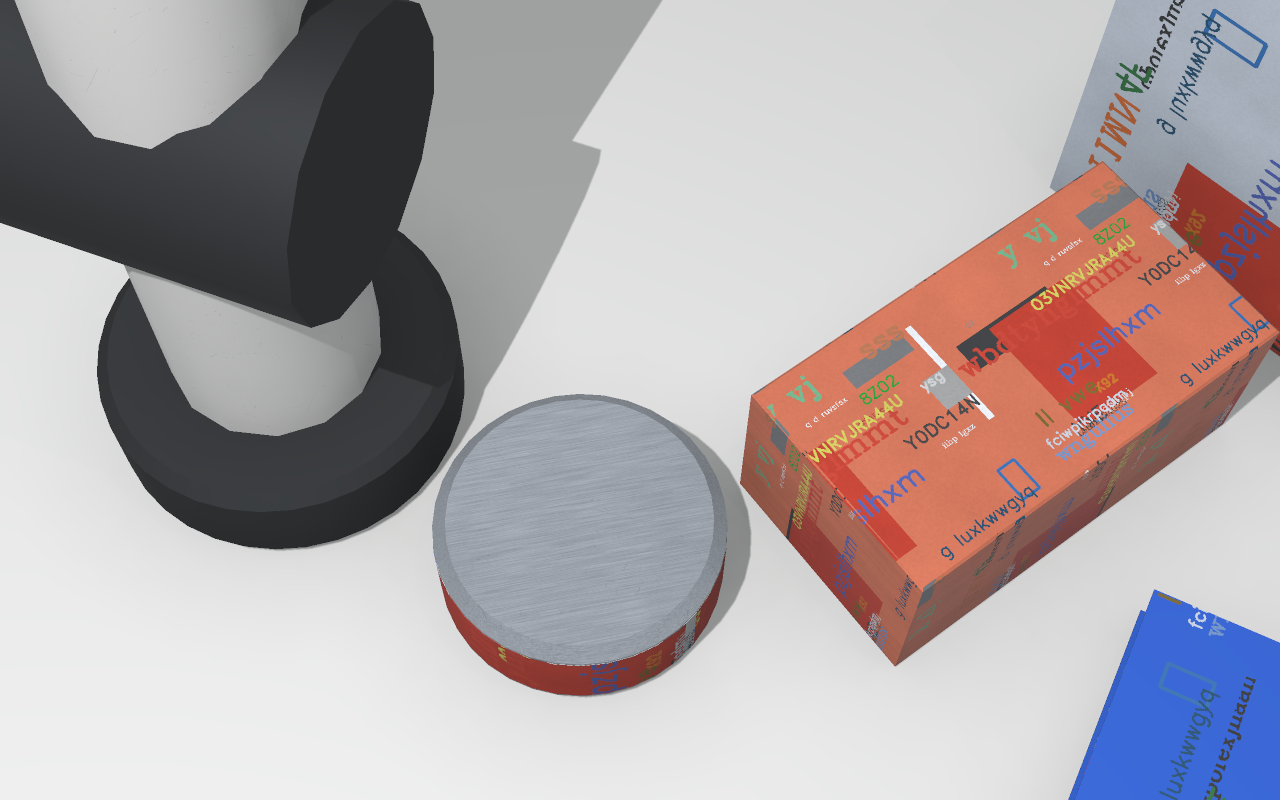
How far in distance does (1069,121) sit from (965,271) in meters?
0.127

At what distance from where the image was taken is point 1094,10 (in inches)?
26.29

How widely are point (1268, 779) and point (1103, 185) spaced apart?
178 millimetres

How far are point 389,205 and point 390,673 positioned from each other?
0.485ft

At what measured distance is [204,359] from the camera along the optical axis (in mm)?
510

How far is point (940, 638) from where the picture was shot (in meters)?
0.556

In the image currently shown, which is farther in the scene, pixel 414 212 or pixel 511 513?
pixel 414 212

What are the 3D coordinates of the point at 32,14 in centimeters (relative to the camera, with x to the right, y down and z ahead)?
(-12.9, -8.2, 39.7)

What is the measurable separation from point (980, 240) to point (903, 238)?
0.026 metres

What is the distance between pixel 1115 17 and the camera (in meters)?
0.551

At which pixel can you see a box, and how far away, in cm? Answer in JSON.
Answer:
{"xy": [999, 408], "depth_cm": 52.5}

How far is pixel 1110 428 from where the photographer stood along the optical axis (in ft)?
1.714

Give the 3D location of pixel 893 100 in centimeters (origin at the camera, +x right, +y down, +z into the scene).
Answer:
(8.8, -10.4, 64.9)

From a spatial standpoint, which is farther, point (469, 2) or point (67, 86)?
point (469, 2)

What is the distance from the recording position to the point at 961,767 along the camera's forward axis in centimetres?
53.8

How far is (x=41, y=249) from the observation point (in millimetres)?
618

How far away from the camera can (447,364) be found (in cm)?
56.1

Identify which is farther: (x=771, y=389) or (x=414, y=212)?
(x=414, y=212)
